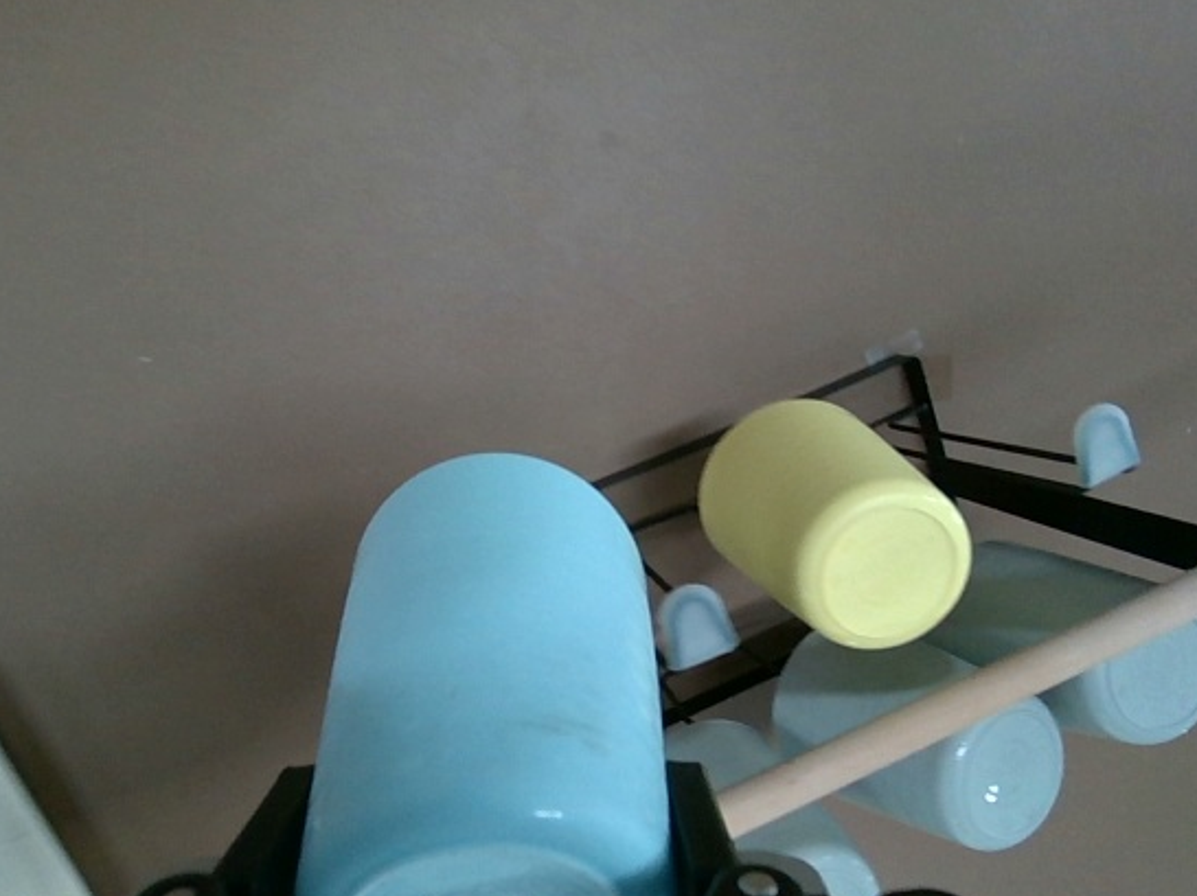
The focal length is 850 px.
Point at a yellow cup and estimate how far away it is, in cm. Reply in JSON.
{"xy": [812, 504], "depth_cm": 26.5}
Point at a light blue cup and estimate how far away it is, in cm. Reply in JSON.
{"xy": [485, 842], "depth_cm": 11.8}
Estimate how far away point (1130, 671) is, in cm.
28.6
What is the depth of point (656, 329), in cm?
39.6
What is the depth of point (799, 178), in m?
0.396
